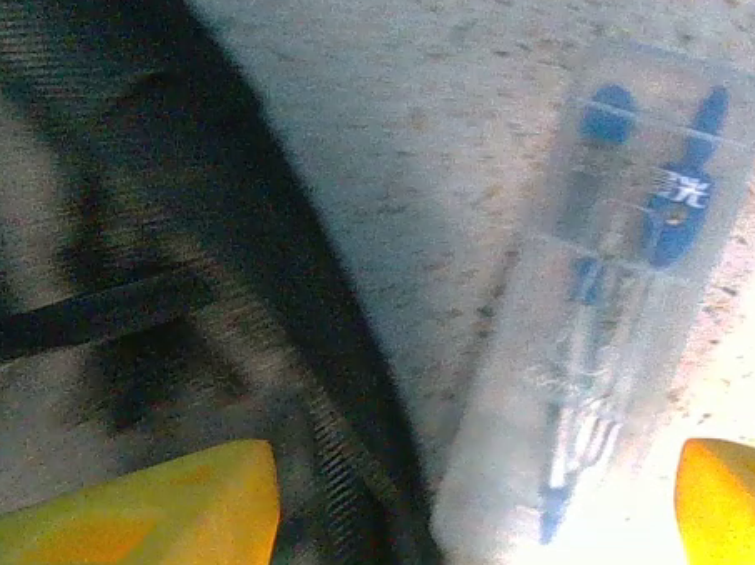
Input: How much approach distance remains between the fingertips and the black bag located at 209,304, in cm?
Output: Approx. 3.2 cm.
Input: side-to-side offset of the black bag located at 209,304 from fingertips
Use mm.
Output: Left by 48 mm.
